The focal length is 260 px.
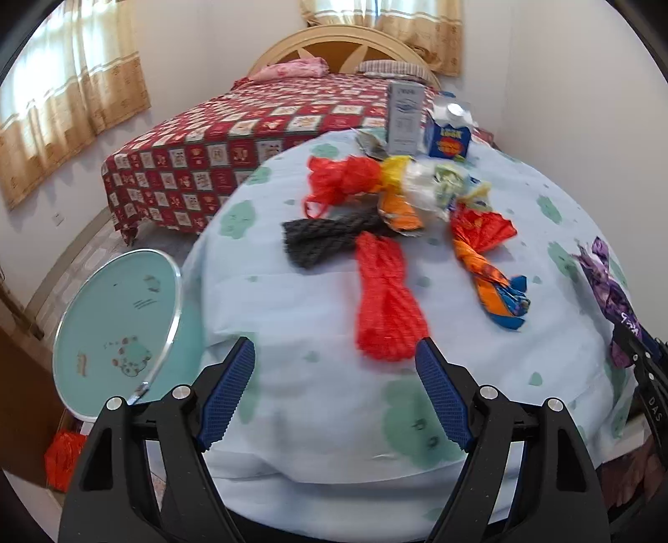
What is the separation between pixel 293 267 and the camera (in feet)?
0.715

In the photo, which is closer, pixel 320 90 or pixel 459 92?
pixel 320 90

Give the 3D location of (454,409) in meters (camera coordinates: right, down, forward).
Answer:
(0.040, 0.045, 0.070)

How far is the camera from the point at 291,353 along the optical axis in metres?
0.154

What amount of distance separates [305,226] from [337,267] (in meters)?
0.046

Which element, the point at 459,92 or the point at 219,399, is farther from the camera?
the point at 459,92

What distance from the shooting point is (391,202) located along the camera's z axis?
19.6 cm

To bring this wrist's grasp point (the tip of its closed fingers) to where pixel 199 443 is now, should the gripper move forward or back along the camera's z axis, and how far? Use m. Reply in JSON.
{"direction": "back", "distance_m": 0.076}

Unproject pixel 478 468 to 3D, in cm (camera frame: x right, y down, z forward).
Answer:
(3.5, 4.7, 4.2)

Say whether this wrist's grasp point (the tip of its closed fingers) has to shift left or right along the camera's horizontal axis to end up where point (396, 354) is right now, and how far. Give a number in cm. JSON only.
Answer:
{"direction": "right", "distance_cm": 3.5}

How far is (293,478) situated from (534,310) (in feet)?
0.772

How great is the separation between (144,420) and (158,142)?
3.488ft

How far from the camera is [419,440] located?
0.392 feet

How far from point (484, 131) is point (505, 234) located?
8.330ft

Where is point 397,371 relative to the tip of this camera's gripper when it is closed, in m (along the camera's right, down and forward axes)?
(0.038, 0.024, 0.013)

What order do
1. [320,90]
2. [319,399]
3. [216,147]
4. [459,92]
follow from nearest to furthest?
[319,399] < [216,147] < [320,90] < [459,92]

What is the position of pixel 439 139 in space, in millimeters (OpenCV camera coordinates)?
(182, -235, 378)

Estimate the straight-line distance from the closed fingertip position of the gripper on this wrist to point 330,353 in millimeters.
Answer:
29

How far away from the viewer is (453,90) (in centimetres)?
181.6

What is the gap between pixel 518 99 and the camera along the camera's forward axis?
54.59 inches

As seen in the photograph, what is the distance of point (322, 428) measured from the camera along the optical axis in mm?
131

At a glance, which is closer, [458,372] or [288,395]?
[458,372]

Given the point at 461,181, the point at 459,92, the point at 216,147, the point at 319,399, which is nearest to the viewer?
the point at 319,399

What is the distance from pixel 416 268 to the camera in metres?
0.224

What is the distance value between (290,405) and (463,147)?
468 millimetres

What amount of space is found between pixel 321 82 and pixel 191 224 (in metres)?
1.243

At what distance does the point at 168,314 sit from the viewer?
33.7cm
